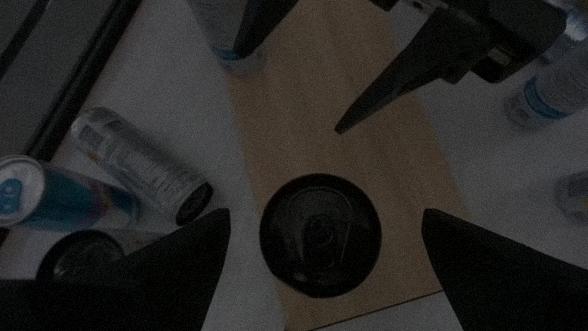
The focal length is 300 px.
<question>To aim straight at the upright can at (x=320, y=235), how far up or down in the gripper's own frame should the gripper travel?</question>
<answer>down by 1.6 cm</answer>
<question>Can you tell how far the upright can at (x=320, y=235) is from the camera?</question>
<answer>13.0 cm</answer>
